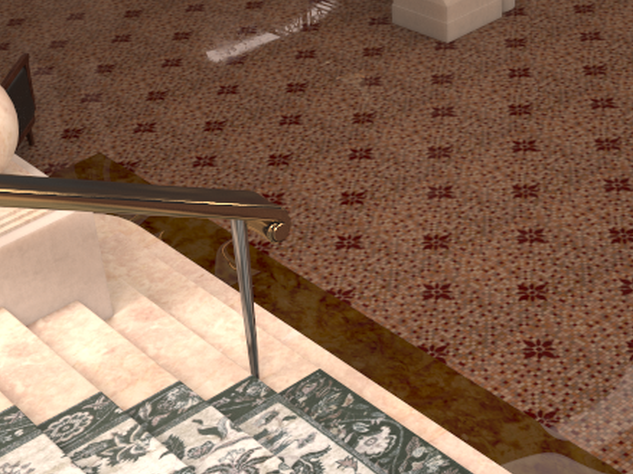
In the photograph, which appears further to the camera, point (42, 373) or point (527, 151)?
point (527, 151)

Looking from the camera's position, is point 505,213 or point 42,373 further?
point 505,213

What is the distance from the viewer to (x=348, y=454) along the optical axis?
415 centimetres

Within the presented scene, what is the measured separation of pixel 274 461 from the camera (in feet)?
12.9

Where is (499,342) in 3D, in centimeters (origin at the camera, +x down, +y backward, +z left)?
(41, -507, -71)

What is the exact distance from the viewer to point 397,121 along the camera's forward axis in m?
6.62

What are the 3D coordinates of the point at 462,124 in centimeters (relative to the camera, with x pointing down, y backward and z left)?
(-56, -654, -72)

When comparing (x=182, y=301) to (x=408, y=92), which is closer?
(x=182, y=301)

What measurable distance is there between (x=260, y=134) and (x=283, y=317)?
5.23ft

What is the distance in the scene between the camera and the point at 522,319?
5.18m

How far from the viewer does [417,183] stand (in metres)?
6.10

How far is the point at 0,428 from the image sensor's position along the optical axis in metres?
3.75

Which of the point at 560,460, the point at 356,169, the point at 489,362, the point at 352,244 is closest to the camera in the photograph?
the point at 560,460

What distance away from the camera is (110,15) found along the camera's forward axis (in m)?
8.11

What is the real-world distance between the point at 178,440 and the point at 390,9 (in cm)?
436

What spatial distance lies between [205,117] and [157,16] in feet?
4.81

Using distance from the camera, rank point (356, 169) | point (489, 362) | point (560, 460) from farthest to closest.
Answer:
1. point (356, 169)
2. point (489, 362)
3. point (560, 460)

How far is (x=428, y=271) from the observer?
549cm

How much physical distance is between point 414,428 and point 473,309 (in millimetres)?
761

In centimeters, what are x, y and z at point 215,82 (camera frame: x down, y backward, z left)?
(-87, -717, 57)

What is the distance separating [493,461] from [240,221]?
1230 millimetres

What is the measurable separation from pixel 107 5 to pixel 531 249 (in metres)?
3.85

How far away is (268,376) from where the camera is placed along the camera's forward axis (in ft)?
15.6
